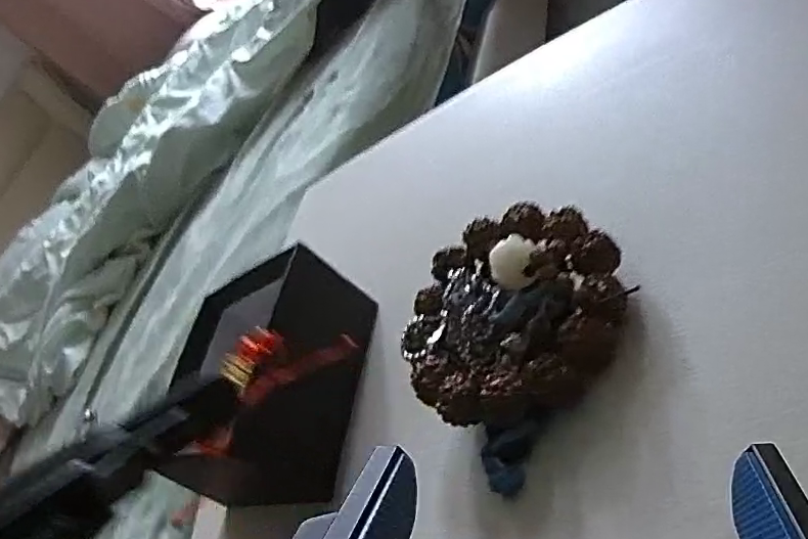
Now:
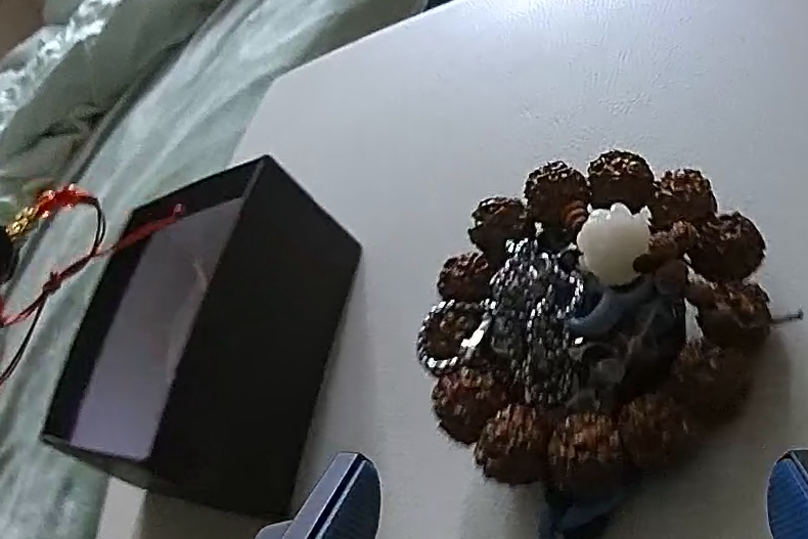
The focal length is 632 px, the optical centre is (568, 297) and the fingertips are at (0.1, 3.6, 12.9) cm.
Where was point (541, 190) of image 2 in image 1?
[471, 237]
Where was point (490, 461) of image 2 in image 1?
[443, 408]
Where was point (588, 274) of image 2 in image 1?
[498, 283]
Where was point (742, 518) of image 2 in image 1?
[616, 430]
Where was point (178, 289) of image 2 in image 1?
[240, 354]
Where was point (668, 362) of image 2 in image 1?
[554, 332]
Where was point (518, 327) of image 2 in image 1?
[459, 325]
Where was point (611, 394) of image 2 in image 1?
[519, 357]
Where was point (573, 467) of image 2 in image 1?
[489, 401]
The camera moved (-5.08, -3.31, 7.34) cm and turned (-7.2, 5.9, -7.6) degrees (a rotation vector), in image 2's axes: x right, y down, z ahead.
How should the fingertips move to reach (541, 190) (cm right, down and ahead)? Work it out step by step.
Match in image 1: (471, 237)
Lens distortion: small
Corrected for the turn = (471, 237) rotated by (7.2, -5.9, 7.6) degrees = (415, 136)
Shift in x = 415 − 541 = -126 px
Pixels from centre = 415 − 568 = -153 px
Depth = (focal length × move right − pixels from centre × move ahead) / shift = (632 × (-5.08) − (-153) × 7.34) / (-126) = (-3210.56 − (-1123.02)) / (-126) = -2087.54 / (-126) = 16.6 cm
Right of the camera = (x − centre x) × depth / focal length = (541 − 568) × 16.6 / 632 = -0.7 cm
Down from the camera = (y − centre y) × depth / focal length = (190 − 297) × 16.6 / 632 = -2.8 cm
Offset = (right, down, depth) − fingertips = (-0.7, -2.8, 16.6) − (0.1, 3.6, 12.9) = (-0.8, -6.4, 3.7) cm
Between the fingers? no
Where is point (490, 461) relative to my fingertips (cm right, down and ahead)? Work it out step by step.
Match in image 1: (443, 408)
Lens distortion: small
Corrected for the turn = (443, 408) rotated by (7.2, -5.9, 7.6) degrees = (367, 308)
Shift in y = 308 − 461 = -153 px
Pixels from centre = 308 − 297 = 11 px
Depth = (focal length × move down − pixels from centre × move ahead) / shift = (632 × (-3.31) − 11 × 7.34) / (-153) = (-2091.92 − 80.74) / (-153) = -2172.66 / (-153) = 14.2 cm
Right of the camera = (x − centre x) × depth / focal length = (490 − 568) × 14.2 / 632 = -1.8 cm
Down from the camera = (y − centre y) × depth / focal length = (461 − 297) × 14.2 / 632 = 3.7 cm
Offset = (right, down, depth) − fingertips = (-1.8, 3.7, 14.2) − (0.1, 3.6, 12.9) = (-1.9, 0.1, 1.3) cm
Between the fingers? maybe
